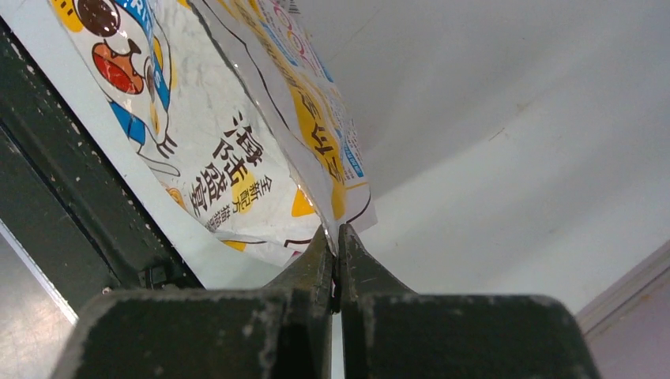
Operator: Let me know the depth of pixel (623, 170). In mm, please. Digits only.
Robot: 434
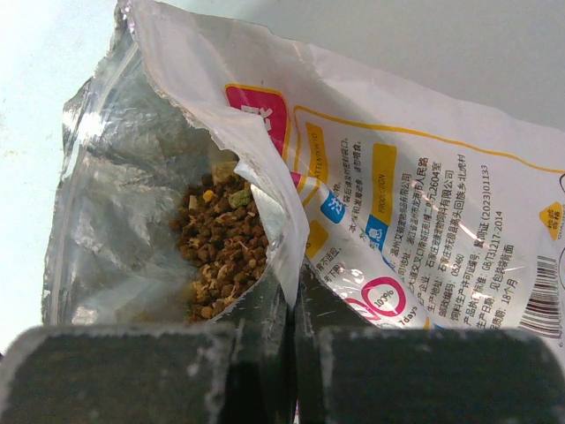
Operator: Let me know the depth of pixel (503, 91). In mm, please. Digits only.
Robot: 287
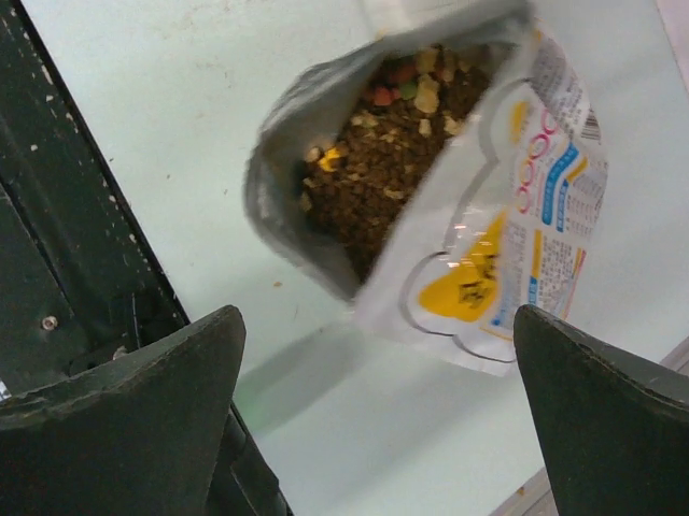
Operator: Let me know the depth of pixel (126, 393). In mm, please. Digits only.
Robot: 85
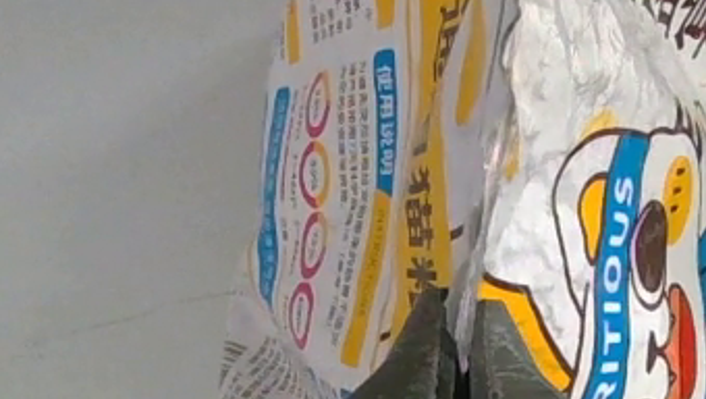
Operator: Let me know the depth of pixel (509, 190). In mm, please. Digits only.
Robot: 165
